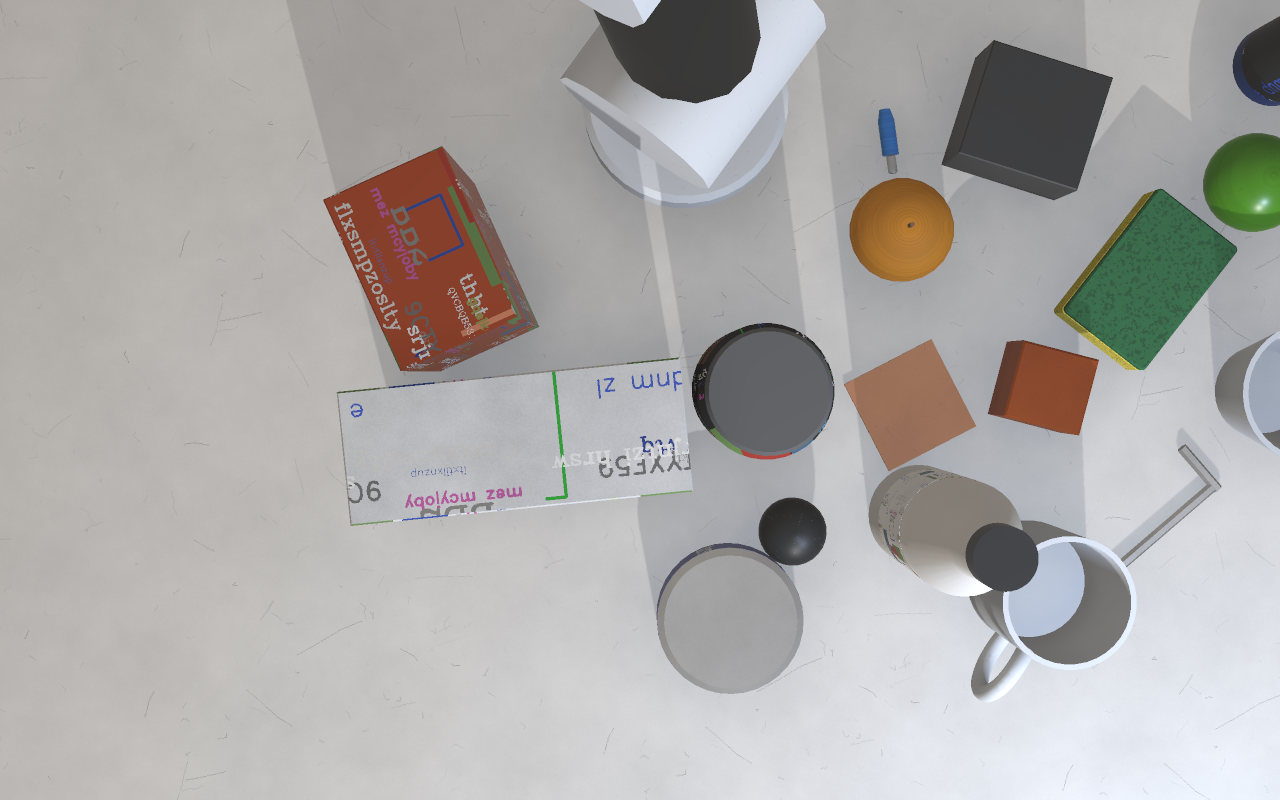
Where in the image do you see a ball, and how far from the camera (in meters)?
(1245, 182), 0.912 meters

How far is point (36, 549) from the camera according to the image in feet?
3.178

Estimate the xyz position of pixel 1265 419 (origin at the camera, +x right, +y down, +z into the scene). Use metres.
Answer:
(0.372, 0.012, 0.963)

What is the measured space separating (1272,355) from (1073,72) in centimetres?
21.2

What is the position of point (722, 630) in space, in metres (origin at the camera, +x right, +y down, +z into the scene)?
(0.048, 0.133, 0.934)

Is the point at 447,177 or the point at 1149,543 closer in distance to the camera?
the point at 447,177

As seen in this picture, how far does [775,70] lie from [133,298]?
16.74 inches

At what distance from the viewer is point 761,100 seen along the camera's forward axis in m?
0.780

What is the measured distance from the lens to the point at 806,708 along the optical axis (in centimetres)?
97.0

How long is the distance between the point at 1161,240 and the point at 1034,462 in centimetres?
14.9

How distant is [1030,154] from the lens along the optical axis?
91.2 centimetres

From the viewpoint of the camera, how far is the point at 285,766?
0.971 m

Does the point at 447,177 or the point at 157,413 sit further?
the point at 157,413

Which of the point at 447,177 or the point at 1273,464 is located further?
the point at 1273,464

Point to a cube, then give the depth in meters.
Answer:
[1043,387], 0.922 meters

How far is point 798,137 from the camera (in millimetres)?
965

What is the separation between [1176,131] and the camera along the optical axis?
96.4 cm

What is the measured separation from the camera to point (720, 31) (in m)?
0.674

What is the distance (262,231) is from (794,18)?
14.47 inches
